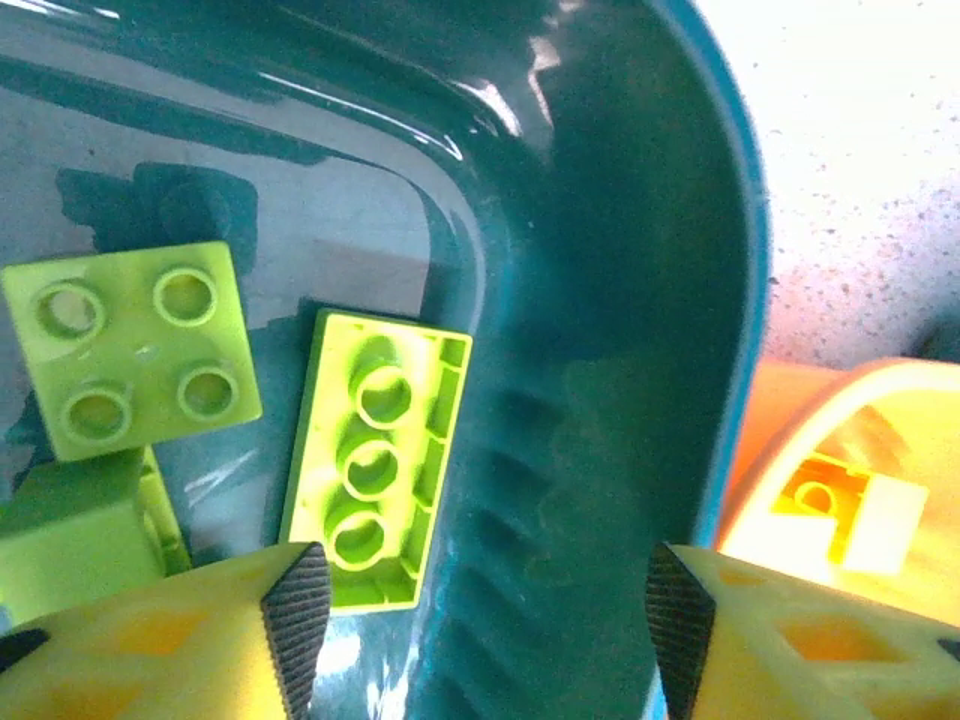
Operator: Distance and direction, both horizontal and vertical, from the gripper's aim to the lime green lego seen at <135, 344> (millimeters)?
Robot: left 58 millimetres / up 32 millimetres
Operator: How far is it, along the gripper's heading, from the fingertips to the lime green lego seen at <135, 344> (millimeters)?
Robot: approximately 18 millimetres
